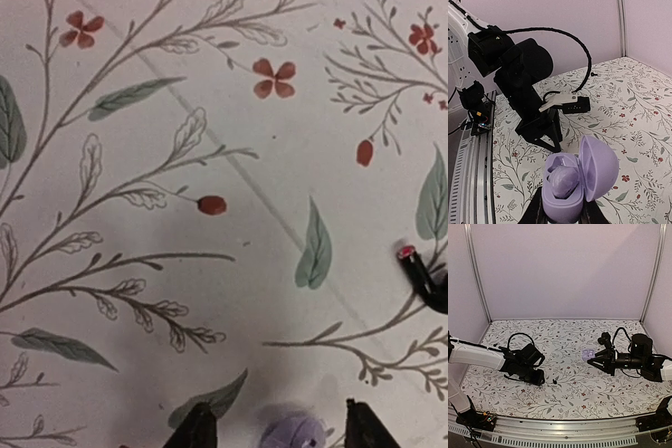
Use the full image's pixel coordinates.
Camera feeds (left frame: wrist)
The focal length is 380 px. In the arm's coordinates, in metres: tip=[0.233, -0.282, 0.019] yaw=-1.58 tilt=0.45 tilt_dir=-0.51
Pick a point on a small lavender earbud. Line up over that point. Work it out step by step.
Small lavender earbud: pixel (290, 444)
Going straight down, the gripper lands at: (267, 388)
Offset right in the picture ≈ 0.007 m
Offset up in the picture ≈ -0.023 m
Picture right, in the arm's axes = (cos(yaw), sin(yaw)) = (cos(-1.58), sin(-1.58)) = (-0.009, -1.000)
Picture up, in the arm's axes = (-sin(yaw), cos(yaw)) = (1.000, -0.009)
Move = offset right · picture right + offset up · picture up = 0.007 · (-0.009, -1.000) + (-0.023) · (1.000, -0.009) = (-0.023, -0.007) m
New position = tip + move = (0.233, -0.282) + (-0.023, -0.007) = (0.210, -0.289) m
Distance to move = √((-0.023)² + (-0.007)²) = 0.024 m
Lined up already (within 0.02 m)? 0.024 ≥ 0.02, so no
